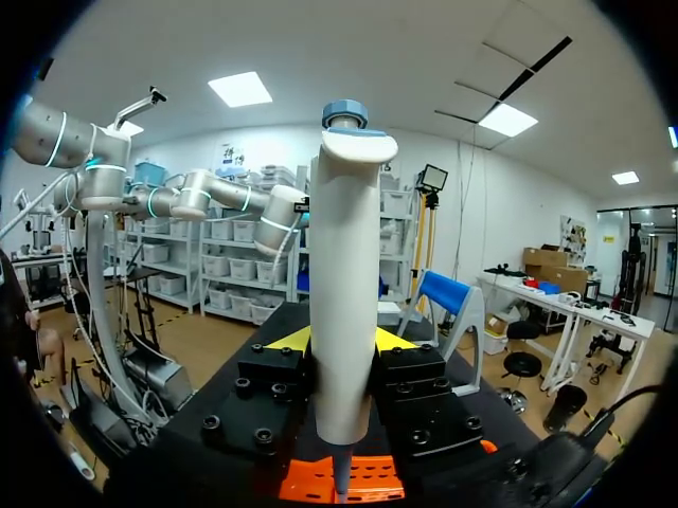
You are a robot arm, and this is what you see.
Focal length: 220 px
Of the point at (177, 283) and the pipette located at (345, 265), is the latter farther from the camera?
no
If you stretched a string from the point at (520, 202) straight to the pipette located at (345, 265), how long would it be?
approximately 3.85 m
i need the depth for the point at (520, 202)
approximately 2.66 m
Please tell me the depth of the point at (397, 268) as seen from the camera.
approximately 2.68 m
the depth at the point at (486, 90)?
approximately 1.43 m
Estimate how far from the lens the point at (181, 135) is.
approximately 2.68 m
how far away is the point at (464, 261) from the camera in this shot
approximately 2.71 m
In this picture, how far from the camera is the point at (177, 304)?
approximately 2.41 m
